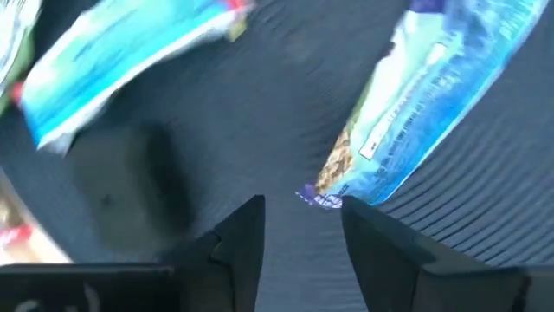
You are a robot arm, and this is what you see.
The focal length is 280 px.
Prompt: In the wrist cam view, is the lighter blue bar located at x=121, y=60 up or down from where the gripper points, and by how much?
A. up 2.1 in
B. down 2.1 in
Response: A

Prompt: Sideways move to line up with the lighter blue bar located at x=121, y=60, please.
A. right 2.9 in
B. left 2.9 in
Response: B

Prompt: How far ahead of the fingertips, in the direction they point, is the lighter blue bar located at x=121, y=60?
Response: 0.9 in

